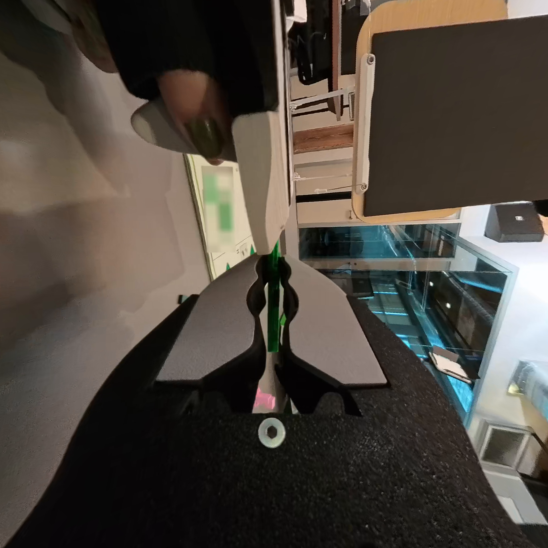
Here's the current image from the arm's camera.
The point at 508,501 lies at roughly 118.4 inches from the camera.
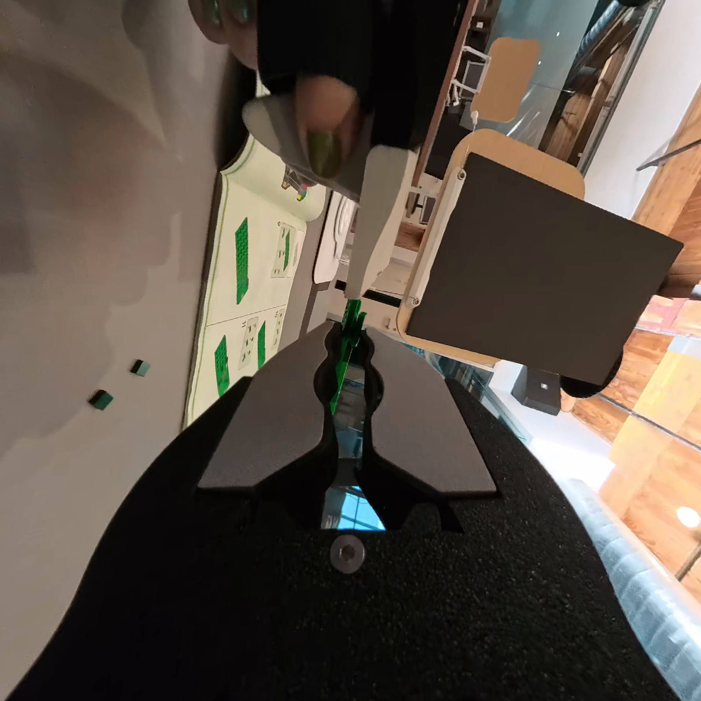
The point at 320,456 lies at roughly 2.8 inches from the camera.
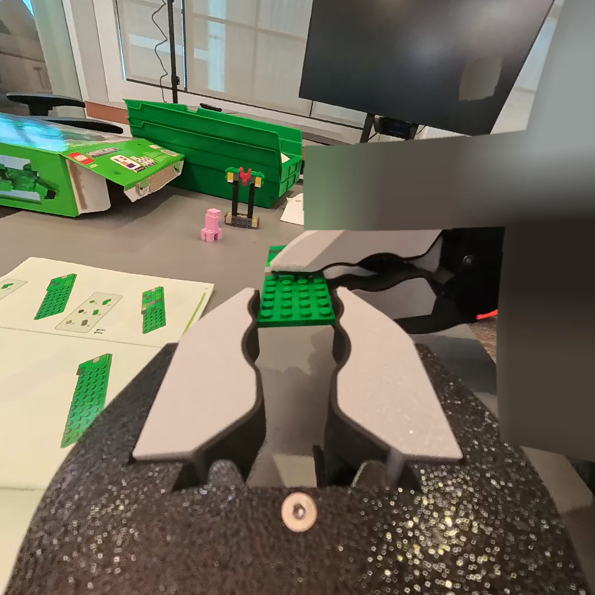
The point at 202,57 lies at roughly 137.2 inches from the camera.
